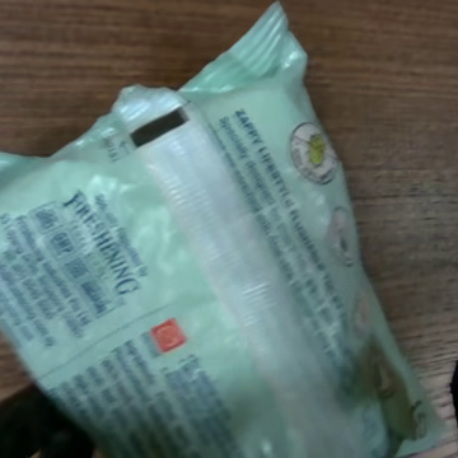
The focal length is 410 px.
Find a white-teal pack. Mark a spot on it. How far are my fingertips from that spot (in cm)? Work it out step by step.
Where the fingertips would meet: at (277, 376), depth ~ 9.5 cm
White-teal pack: at (148, 249), depth ~ 6.9 cm
Ahead = object depth - fingertip depth = 6.9 - 9.5 = -2.6 cm
Right of the fingertips ~ -2.1 cm
Down from the fingertips ~ -3.0 cm
Total distance = sqrt(ahead**2 + right**2 + down**2) = sqrt((-2.6)**2 + (-2.1)**2 + (-3.0)**2) = 4.5 cm
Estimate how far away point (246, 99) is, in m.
0.076
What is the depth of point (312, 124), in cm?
8.1
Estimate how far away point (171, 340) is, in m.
0.070
